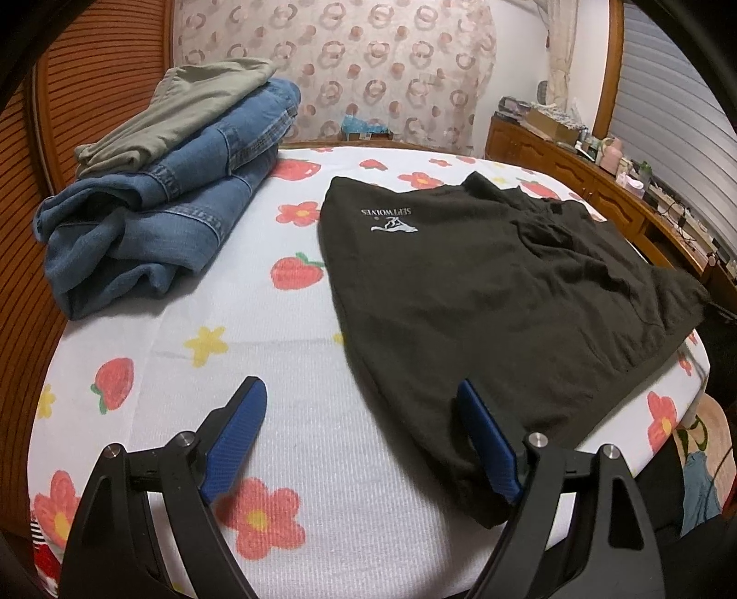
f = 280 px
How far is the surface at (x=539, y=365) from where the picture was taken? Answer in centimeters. 12.6
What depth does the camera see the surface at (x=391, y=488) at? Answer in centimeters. 9.0
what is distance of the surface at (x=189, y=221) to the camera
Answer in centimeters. 14.1
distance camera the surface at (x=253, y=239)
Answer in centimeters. 18.6
